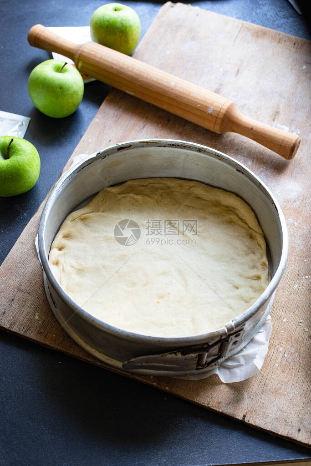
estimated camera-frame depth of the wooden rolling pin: 83.2 cm.
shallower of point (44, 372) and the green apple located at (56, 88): Point (44, 372).
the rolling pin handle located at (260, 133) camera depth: 80.5 cm.
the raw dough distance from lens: 71.2 cm.
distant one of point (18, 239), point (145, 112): Point (145, 112).
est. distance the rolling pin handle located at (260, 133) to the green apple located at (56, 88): 26.2 cm.
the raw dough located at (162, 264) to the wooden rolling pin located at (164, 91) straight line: 24.7 cm.
